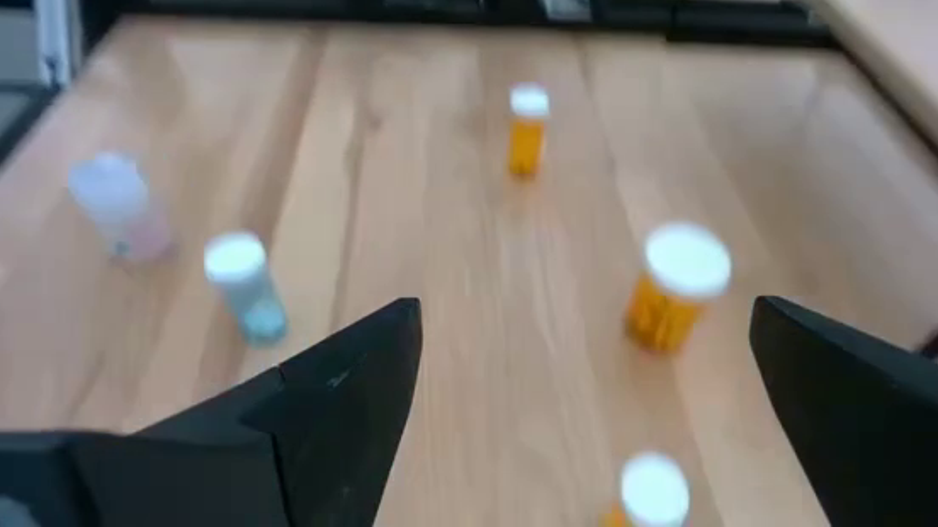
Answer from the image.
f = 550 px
<question>Suppose two grippers wait at opposite side edges of the image. Which one, right or left, has the shorter reach to the white bottle at pixel x=109, y=189?</question>
<answer>left</answer>
<question>If the cap at pixel x=687, y=255 were pushed sideways until it fit snugly against the white bottle at pixel x=109, y=189, which way would it travel in the photo, left or right?</question>
<answer>left</answer>
